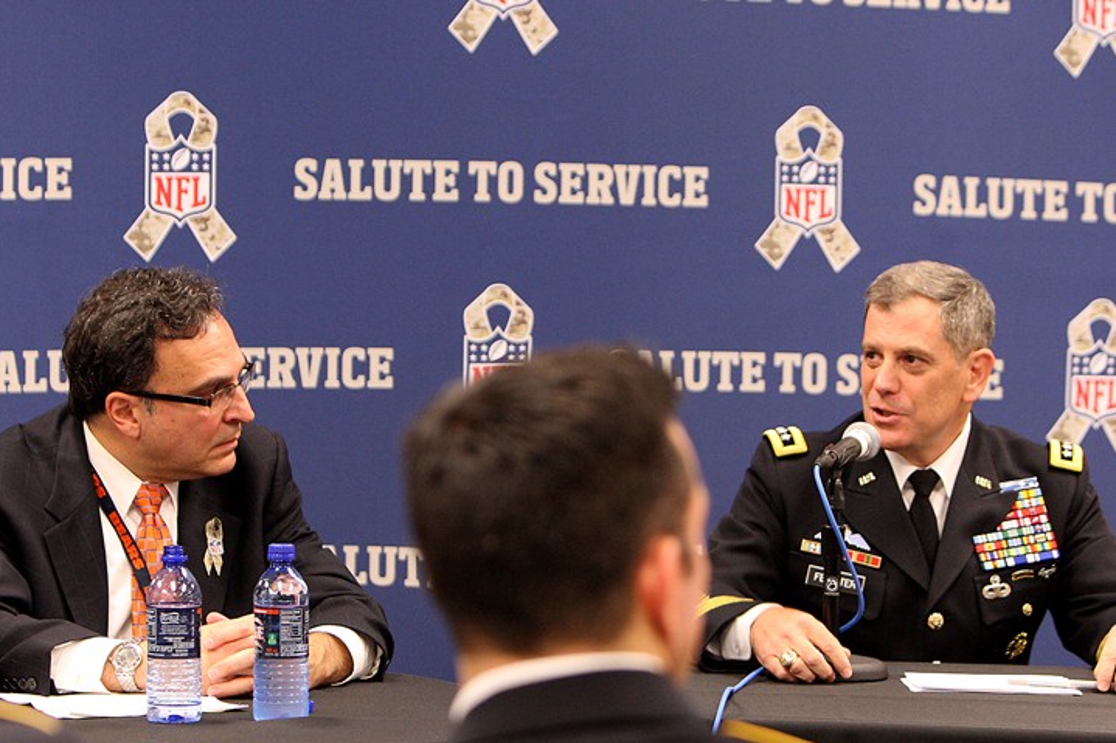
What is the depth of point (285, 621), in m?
4.54
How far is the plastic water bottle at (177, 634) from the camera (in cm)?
441.8
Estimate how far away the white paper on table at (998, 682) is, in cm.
507.8
